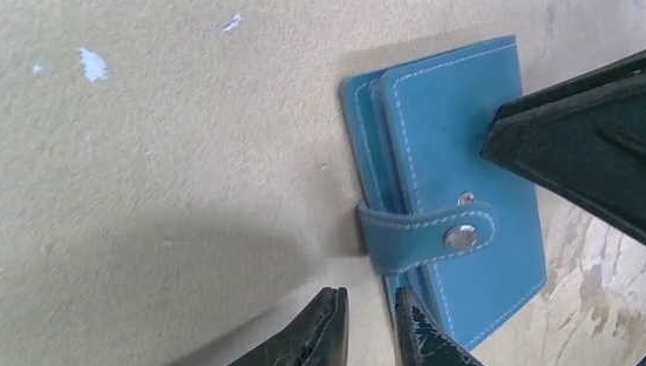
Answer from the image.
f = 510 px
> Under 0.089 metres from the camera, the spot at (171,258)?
No.
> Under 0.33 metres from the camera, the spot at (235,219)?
Yes.
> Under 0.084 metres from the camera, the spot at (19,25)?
No.
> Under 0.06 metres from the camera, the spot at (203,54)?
No.
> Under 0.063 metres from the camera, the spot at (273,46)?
No.
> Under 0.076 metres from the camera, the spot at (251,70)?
No.
